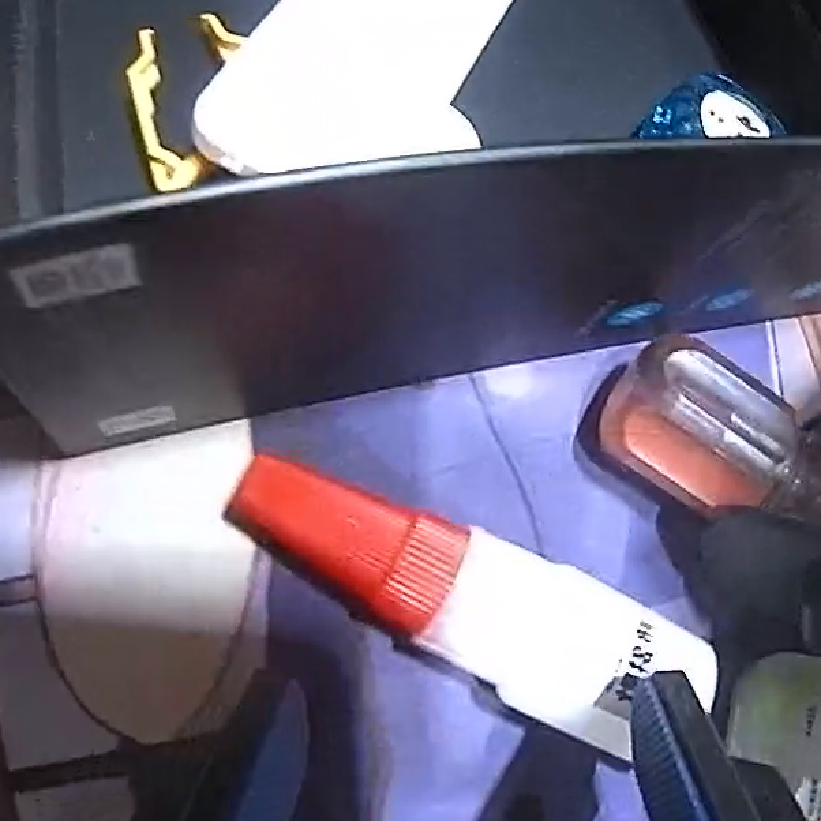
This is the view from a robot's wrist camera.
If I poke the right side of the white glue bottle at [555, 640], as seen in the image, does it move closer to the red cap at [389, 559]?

yes

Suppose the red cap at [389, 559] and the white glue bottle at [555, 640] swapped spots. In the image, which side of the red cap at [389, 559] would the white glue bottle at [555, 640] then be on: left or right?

left

